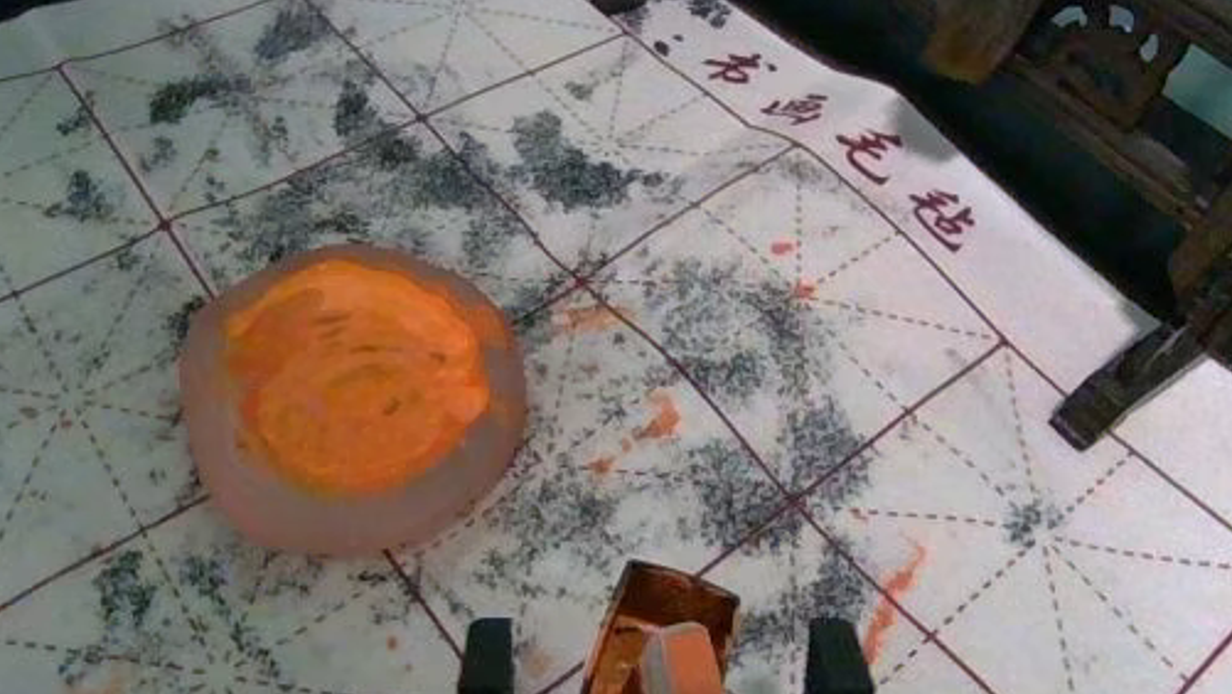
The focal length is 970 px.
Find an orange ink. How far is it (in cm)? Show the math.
Location: (352, 355)
Edge pixels: (241, 406), (480, 339)
Span in the image = √((480 − 241)² + (406 − 339)²) = 248 px
Physical span ≈ 6.8 cm
Depth = focal length × physical span / span in the image = 970 × 6.8 / 248 = 26.6 cm
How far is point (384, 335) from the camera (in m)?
0.281
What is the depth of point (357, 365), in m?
0.275
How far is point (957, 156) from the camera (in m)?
0.353
